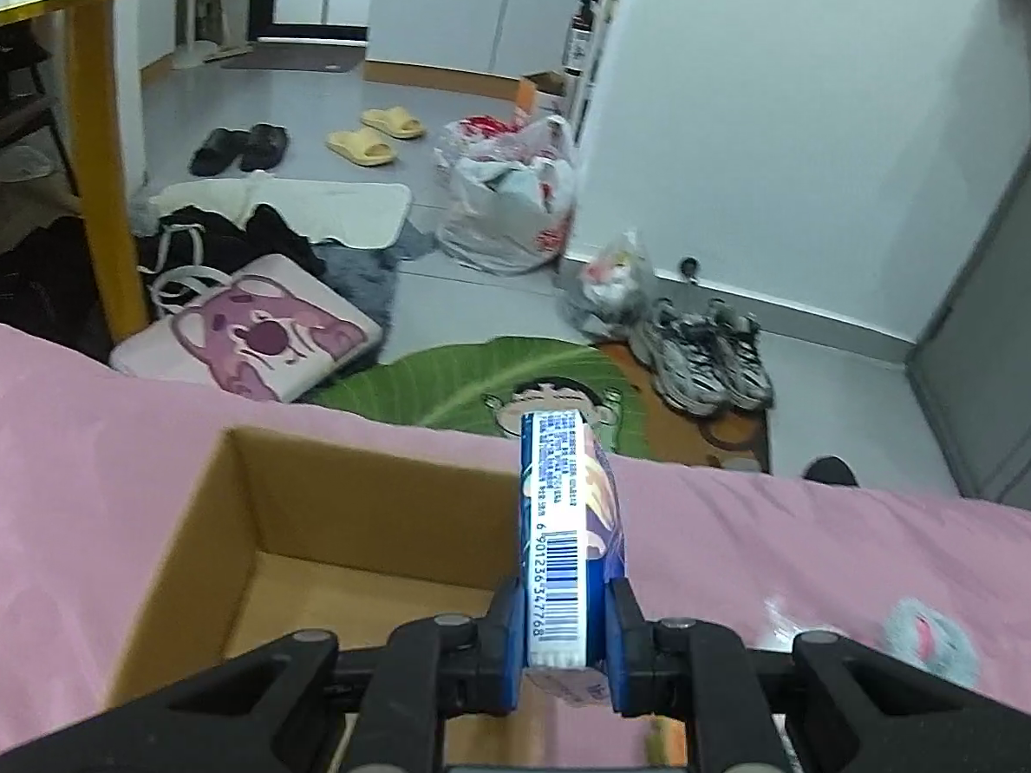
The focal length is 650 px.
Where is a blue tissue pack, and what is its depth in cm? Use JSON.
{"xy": [570, 546], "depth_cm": 14.2}
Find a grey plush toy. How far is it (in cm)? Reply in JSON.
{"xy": [929, 638], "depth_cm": 30.5}
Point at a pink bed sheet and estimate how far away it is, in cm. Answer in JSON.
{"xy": [36, 486], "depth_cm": 30.4}
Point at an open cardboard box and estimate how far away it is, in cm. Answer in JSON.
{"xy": [366, 546], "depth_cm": 31.3}
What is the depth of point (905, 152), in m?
1.107
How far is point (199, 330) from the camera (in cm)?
88.7
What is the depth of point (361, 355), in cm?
107.3
